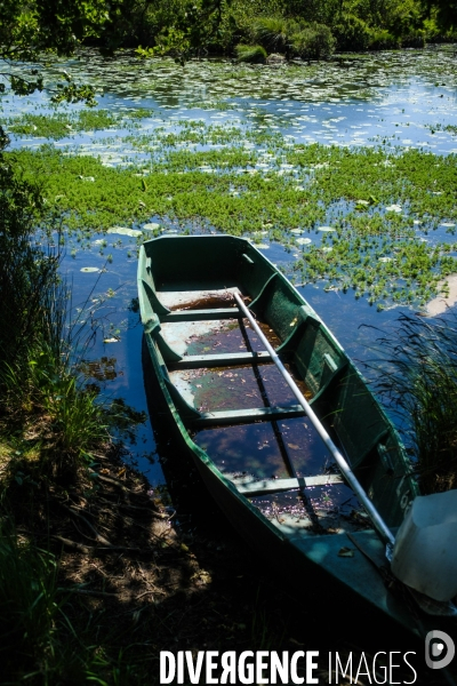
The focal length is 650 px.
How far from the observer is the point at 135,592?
134 inches

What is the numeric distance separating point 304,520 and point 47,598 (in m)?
1.93

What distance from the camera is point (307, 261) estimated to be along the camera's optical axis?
815cm

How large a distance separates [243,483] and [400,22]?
3159mm

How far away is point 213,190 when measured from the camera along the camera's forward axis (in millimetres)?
10461

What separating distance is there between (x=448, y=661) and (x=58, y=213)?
7.97 metres

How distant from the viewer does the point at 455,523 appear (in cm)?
266

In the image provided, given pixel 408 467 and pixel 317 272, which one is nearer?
pixel 408 467

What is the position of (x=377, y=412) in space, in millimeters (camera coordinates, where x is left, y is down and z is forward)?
(-954, 442, 4156)

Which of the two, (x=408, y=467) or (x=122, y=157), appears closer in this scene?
(x=408, y=467)

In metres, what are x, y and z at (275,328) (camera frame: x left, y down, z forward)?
(-0.46, -0.14, 6.28)

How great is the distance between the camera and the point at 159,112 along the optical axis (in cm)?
1672

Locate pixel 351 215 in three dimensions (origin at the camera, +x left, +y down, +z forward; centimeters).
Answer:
(-180, -186, 950)

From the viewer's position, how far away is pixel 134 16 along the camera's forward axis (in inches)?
190

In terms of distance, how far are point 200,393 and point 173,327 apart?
1275 mm

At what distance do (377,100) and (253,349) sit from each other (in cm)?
1611

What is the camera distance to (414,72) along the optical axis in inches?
1025

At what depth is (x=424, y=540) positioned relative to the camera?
2730 mm

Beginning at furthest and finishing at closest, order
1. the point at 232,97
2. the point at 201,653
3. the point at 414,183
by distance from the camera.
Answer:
the point at 232,97 > the point at 414,183 > the point at 201,653

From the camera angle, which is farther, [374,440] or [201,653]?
[374,440]

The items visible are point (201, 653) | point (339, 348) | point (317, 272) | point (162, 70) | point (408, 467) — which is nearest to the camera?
point (201, 653)

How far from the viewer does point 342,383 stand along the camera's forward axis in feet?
15.3

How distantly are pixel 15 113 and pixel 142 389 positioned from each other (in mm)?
12659
